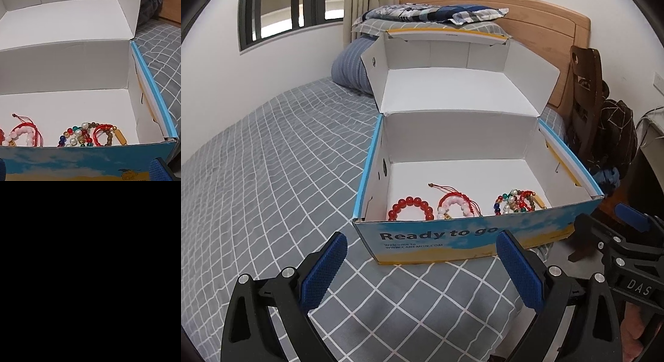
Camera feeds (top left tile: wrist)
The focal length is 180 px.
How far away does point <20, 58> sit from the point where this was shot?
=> It's roughly 34.5 cm from the lens.
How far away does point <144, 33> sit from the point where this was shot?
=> It's roughly 64.4 cm from the lens.
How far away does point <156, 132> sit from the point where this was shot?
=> It's roughly 20.6 cm from the lens.
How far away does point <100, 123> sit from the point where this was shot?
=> It's roughly 31.0 cm from the lens.
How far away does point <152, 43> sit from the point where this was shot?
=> It's roughly 57.1 cm from the lens.
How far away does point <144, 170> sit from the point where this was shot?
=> It's roughly 18.7 cm from the lens.
